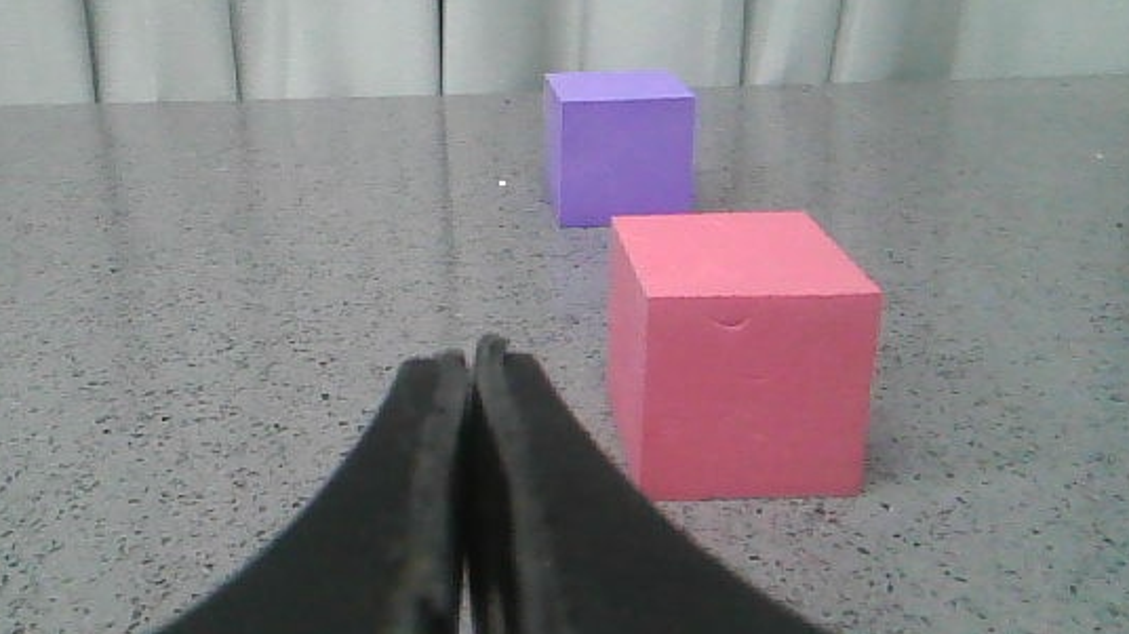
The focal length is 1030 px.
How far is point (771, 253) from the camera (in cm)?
28.1
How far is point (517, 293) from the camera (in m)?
0.401
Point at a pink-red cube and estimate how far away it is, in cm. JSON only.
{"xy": [744, 317], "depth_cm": 25.7}
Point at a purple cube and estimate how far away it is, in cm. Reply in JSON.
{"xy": [618, 127], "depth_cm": 45.6}
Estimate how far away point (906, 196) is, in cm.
50.2
